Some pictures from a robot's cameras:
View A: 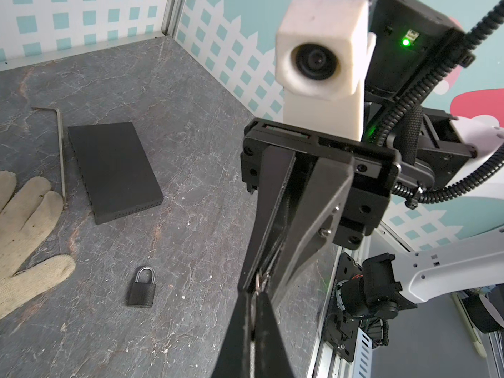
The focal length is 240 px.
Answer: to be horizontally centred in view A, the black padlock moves right.
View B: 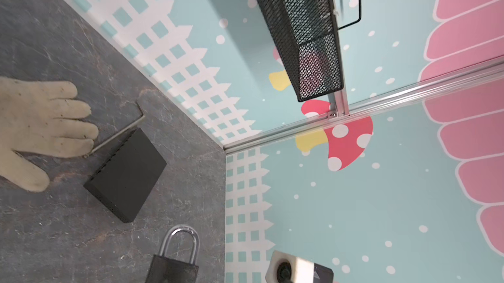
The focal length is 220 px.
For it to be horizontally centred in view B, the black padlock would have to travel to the right.
